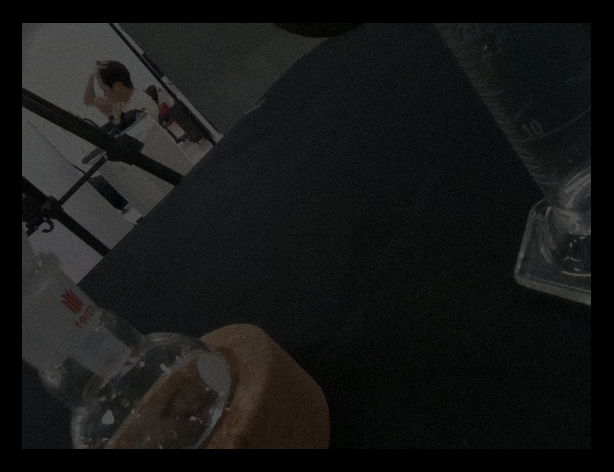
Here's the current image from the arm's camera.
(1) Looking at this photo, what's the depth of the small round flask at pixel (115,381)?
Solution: 0.148 m
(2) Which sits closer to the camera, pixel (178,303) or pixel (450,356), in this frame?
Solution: pixel (450,356)
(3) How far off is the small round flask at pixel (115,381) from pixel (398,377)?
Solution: 0.081 m
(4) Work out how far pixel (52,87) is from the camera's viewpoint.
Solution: 4.169 m
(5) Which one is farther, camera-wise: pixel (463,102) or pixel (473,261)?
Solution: pixel (463,102)
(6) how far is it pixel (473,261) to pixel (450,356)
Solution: 0.040 m
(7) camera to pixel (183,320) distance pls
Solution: 0.318 m
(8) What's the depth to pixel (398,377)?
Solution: 0.164 m
